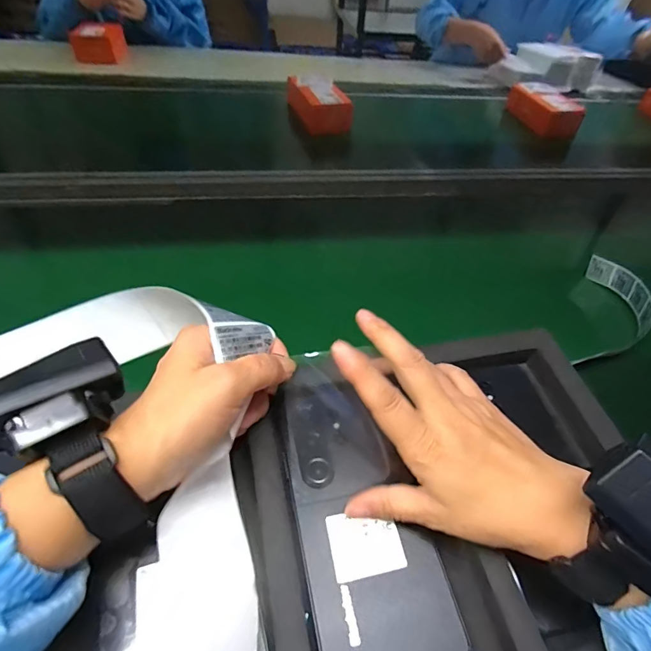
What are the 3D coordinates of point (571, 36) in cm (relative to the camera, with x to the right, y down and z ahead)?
(76.9, -89.6, 130.4)

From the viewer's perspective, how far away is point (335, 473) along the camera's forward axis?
0.26 meters

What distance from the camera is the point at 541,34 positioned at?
130.9cm

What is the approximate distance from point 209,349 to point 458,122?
1267 mm

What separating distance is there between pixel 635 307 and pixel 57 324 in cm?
68.5

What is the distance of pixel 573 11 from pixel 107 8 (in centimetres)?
135.9

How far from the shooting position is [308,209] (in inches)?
30.53

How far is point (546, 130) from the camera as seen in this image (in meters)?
1.00

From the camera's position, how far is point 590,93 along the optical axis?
1.20m

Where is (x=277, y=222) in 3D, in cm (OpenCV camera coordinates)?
(-8.8, -18.7, 77.5)

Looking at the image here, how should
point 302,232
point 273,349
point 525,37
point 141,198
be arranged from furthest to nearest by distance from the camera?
point 525,37, point 302,232, point 141,198, point 273,349

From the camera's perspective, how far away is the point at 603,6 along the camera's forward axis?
1242mm

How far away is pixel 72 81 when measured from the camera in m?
1.10

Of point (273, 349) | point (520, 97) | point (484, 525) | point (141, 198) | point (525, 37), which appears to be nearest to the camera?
point (484, 525)

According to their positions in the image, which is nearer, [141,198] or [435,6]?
[141,198]

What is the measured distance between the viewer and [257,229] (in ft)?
2.54

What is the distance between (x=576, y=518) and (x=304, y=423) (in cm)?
16.2

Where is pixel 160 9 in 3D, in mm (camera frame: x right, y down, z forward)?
(-474, -912, 1267)

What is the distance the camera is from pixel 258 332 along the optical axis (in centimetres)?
25.2

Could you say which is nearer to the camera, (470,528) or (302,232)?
(470,528)

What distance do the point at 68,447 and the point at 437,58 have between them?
5.385ft

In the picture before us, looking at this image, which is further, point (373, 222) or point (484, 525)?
point (373, 222)
